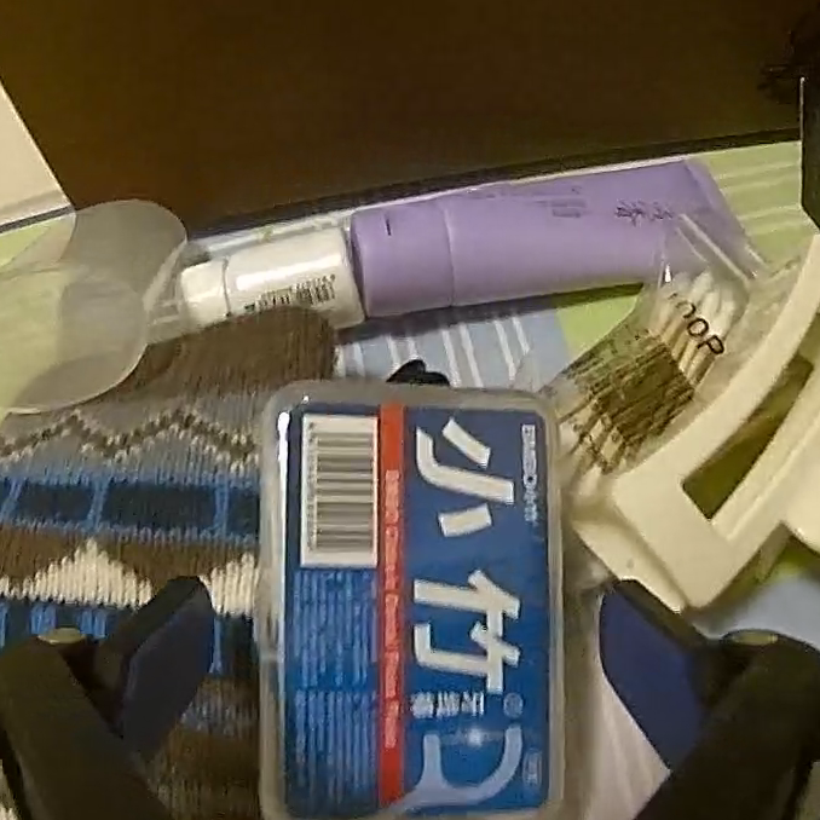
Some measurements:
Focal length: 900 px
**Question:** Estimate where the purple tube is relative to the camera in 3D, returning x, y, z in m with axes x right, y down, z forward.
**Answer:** [0.043, -0.037, 0.230]

